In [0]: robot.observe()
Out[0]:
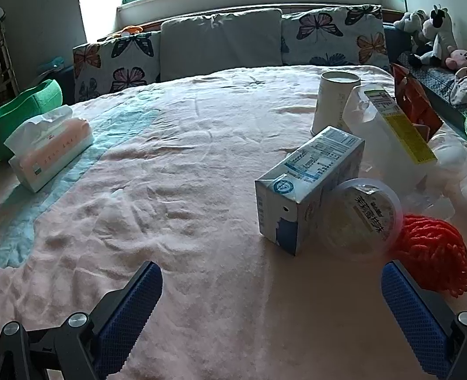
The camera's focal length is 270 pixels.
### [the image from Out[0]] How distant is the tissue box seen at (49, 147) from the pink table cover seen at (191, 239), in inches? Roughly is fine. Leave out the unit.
13

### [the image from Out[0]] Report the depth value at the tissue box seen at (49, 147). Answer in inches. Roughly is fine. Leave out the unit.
15

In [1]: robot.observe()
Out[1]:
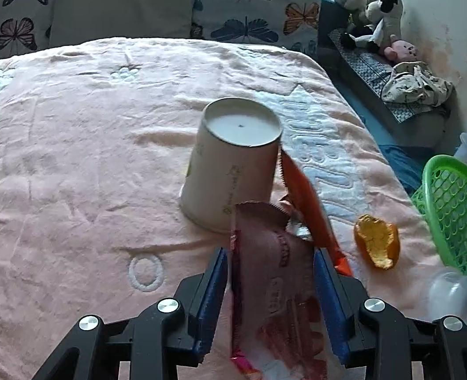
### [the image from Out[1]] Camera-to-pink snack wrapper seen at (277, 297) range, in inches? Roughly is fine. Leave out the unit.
5

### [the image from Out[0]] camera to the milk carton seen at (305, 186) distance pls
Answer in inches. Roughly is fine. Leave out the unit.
7

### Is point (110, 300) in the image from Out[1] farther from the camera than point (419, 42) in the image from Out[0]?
no

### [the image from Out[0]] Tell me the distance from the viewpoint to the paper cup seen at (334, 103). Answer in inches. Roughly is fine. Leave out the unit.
12

